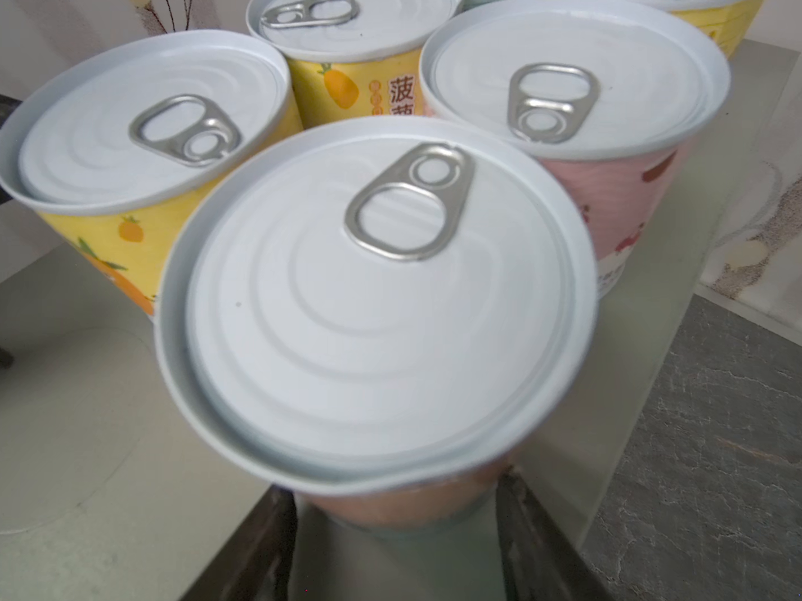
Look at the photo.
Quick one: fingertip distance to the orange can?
5.1 cm

